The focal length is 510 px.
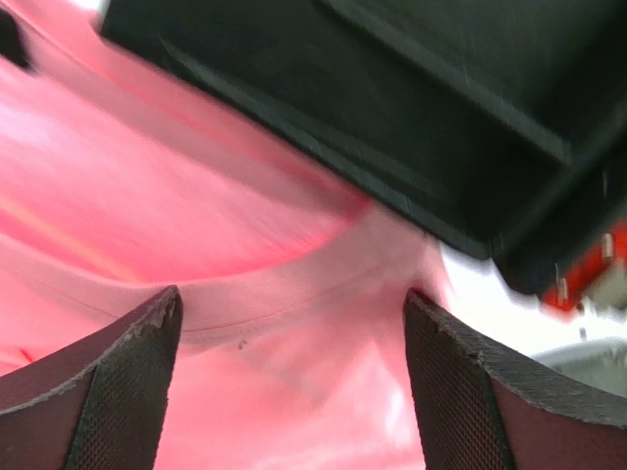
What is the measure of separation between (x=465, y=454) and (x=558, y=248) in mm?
42

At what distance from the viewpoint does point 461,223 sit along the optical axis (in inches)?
3.72

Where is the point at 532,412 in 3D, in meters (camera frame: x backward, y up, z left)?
(-0.070, -0.024, -0.030)

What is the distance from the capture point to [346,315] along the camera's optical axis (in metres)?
0.161

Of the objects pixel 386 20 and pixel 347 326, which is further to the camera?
pixel 347 326

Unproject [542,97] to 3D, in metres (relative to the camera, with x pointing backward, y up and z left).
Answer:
(-0.090, 0.024, -0.040)

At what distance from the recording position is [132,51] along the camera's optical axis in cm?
8.6

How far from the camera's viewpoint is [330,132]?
0.092 meters

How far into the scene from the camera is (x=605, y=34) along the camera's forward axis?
0.084 meters

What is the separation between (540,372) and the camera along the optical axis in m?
0.091

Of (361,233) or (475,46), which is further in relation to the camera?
(361,233)

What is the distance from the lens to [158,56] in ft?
0.280

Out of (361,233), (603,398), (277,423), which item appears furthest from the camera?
(277,423)

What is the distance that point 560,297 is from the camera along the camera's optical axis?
0.089 m

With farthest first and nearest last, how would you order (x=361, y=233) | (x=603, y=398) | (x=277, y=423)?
(x=277, y=423)
(x=361, y=233)
(x=603, y=398)

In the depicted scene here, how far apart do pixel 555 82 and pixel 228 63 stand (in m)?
0.056

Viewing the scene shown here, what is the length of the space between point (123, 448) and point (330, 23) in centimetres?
8.7

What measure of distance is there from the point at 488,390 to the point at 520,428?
12mm

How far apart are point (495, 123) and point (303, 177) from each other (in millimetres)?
65

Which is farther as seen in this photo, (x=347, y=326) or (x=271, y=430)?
(x=271, y=430)

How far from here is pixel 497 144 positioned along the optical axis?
0.093 m

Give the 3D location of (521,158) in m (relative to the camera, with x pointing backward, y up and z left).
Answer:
(-0.091, 0.013, -0.037)
